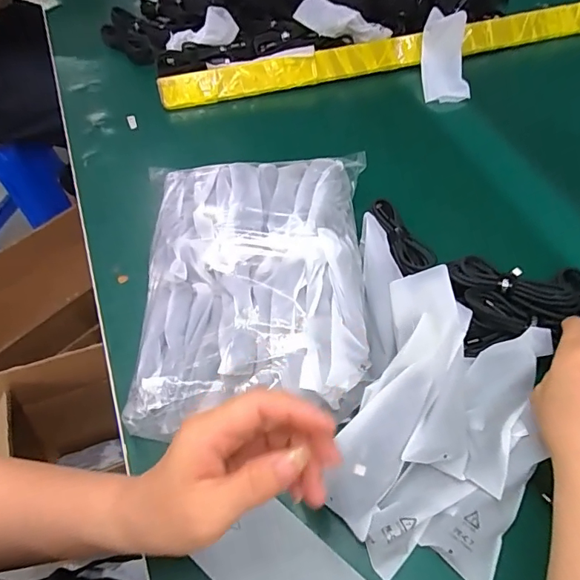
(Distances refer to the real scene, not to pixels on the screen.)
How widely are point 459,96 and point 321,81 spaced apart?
0.195 metres

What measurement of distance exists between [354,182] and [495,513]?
0.357 m

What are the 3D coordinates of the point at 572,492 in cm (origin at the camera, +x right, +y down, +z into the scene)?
(17.4, 12.4, 26.0)

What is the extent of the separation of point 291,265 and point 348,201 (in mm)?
123

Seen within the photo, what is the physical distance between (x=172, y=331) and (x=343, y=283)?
156 millimetres

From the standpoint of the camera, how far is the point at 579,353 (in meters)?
0.297

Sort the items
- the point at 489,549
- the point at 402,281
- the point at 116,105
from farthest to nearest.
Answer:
the point at 116,105
the point at 402,281
the point at 489,549

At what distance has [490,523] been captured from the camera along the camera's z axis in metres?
0.301

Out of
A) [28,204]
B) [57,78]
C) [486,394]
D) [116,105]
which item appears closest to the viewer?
[486,394]

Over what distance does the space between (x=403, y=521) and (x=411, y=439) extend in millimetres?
60

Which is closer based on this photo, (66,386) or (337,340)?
(337,340)

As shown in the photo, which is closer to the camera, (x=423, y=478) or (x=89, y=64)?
(x=423, y=478)

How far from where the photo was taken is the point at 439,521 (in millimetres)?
306

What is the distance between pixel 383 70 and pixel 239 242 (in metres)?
0.436

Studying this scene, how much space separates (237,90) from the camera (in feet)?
2.114

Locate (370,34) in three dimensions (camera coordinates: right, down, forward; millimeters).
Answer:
(117, -368, 663)

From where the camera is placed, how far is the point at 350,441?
0.311m

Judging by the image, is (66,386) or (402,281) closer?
(402,281)

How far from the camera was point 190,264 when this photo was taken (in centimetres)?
40.4

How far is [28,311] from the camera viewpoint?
1.055 m

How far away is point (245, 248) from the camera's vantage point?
390mm

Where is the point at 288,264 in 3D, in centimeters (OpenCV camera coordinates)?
(-0.1, -2.1, 37.6)

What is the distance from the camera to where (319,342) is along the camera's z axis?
1.093ft
